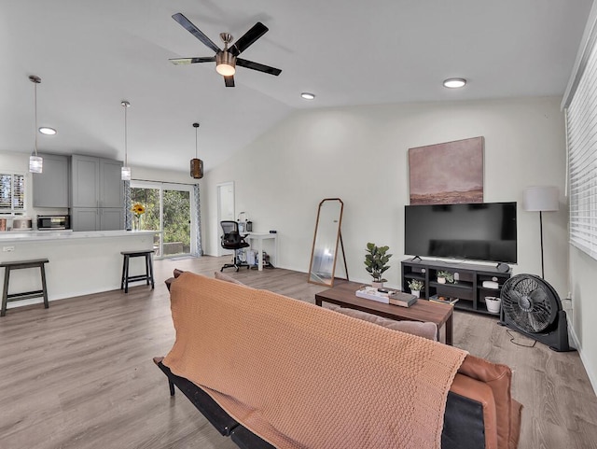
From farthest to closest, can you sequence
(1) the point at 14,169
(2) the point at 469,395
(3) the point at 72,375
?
(1) the point at 14,169 > (3) the point at 72,375 > (2) the point at 469,395

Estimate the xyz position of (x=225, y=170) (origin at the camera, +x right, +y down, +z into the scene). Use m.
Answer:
(-1.88, -1.39, 7.30)

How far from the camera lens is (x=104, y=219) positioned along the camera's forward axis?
5926 mm

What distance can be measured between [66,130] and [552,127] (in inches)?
274

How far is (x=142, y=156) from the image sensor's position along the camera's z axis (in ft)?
20.5

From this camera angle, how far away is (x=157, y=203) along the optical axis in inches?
286

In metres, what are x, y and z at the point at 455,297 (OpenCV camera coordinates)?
(1.94, 0.90, 3.51)

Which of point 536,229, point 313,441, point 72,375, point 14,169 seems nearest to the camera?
point 313,441

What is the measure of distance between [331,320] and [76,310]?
3.89 meters

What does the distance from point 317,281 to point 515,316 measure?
278 cm

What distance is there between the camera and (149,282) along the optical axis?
15.2ft

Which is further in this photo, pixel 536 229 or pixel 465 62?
pixel 536 229

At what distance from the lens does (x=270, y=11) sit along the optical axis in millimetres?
2266

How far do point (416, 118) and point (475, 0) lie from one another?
7.95 ft

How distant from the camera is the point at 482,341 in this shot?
2.65 m

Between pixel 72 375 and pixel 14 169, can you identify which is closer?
pixel 72 375

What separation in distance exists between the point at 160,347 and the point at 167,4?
300 centimetres

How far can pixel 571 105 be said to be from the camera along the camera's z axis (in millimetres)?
2605

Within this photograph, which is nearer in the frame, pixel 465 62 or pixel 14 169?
pixel 465 62

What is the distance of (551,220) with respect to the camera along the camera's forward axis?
314 centimetres

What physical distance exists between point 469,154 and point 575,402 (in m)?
2.77

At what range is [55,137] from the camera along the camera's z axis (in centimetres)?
496

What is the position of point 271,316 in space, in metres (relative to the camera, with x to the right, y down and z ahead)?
(-0.11, 0.37, 1.14)
